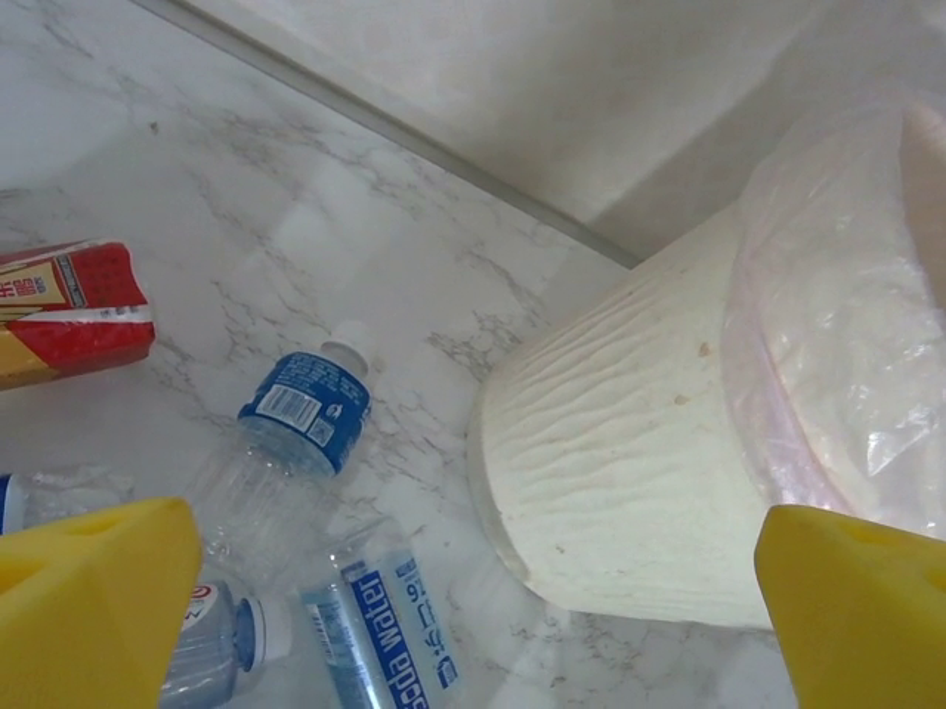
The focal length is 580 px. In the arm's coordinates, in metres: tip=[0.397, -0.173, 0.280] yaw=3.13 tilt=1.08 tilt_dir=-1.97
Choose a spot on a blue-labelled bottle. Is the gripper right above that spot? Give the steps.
Blue-labelled bottle: pixel (303, 414)
Going straight down, the gripper lands at: (178, 587)
Gap right in the image: about 0.032 m
Gap up in the image: about 0.083 m
Image right, in the arm's axes = (cos(yaw), sin(yaw)) = (cos(3.13), sin(3.13)) = (-1.000, 0.012)
Image up, in the arm's axes = (-sin(yaw), cos(yaw)) = (-0.012, -1.000)
Move = gap right * image right + gap up * image up = 0.032 * (-1.000, 0.012) + 0.083 * (-0.012, -1.000) = (-0.033, -0.083) m
New position = tip + move = (0.397, -0.173) + (-0.033, -0.083) = (0.364, -0.256) m
Length of the move = sqrt((-0.033)^2 + (-0.083)^2) = 0.089 m
Lined up (within 0.02 m)? 0.089 >= 0.02, so no
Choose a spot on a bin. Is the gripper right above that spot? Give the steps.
Bin: pixel (636, 443)
Going straight down, the gripper lands at: (178, 587)
Gap right in the image: about 0.163 m
Gap up in the image: about 0.066 m
Image right, in the arm's axes = (cos(yaw), sin(yaw)) = (cos(3.13), sin(3.13)) = (-1.000, 0.012)
Image up, in the arm's axes = (-sin(yaw), cos(yaw)) = (-0.012, -1.000)
Move = gap right * image right + gap up * image up = 0.163 * (-1.000, 0.012) + 0.066 * (-0.012, -1.000) = (-0.164, -0.064) m
New position = tip + move = (0.397, -0.173) + (-0.164, -0.064) = (0.233, -0.237) m
Length of the move = sqrt((-0.164)^2 + (-0.064)^2) = 0.176 m
Lined up (within 0.02 m)? 0.176 >= 0.02, so no
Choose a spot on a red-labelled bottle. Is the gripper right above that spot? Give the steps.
Red-labelled bottle: pixel (67, 310)
Going straight down, the gripper lands at: (178, 587)
Gap right in the image: about -0.080 m
Gap up in the image: about 0.111 m
Image right, in the arm's axes = (cos(yaw), sin(yaw)) = (cos(3.13), sin(3.13)) = (-1.000, 0.012)
Image up, in the arm's axes = (-sin(yaw), cos(yaw)) = (-0.012, -1.000)
Move = gap right * image right + gap up * image up = -0.080 * (-1.000, 0.012) + 0.111 * (-0.012, -1.000) = (0.079, -0.112) m
New position = tip + move = (0.397, -0.173) + (0.079, -0.112) = (0.476, -0.285) m
Length of the move = sqrt(0.079^2 + (-0.112)^2) = 0.137 m
Lined up (within 0.02 m)? 0.137 >= 0.02, so no
